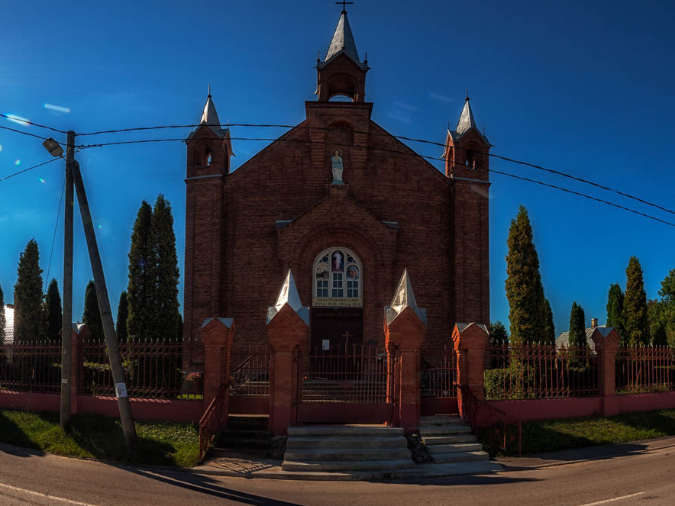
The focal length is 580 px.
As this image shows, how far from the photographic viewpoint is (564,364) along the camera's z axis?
49.1ft

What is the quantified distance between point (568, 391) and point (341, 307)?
27.8 feet

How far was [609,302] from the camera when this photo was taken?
38.0m

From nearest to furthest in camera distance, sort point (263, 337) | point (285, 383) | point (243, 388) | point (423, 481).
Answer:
1. point (423, 481)
2. point (285, 383)
3. point (243, 388)
4. point (263, 337)

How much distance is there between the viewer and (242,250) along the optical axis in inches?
847

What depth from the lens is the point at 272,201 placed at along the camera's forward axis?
21.9m

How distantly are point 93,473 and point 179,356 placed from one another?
4.50m

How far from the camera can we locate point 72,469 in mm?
10439

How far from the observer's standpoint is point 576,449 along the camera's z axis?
506 inches

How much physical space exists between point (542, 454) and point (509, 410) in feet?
5.20

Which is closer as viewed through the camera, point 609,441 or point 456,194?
point 609,441

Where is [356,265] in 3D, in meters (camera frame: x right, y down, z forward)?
(0.69, 0.43, 21.15)

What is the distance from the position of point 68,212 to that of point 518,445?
36.2 ft

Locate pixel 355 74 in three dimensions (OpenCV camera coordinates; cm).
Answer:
(72, -709, 2282)

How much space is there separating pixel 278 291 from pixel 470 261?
7.18 m

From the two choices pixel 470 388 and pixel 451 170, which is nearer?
pixel 470 388

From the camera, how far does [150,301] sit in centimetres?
1926

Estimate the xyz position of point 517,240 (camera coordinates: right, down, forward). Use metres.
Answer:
(6.44, -0.44, 20.59)

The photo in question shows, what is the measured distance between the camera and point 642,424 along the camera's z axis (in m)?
14.9

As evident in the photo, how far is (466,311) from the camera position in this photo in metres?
21.0

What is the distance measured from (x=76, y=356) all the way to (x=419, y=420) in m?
8.25

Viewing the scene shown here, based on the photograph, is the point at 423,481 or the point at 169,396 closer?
the point at 423,481

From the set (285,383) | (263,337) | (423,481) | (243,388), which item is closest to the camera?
(423,481)
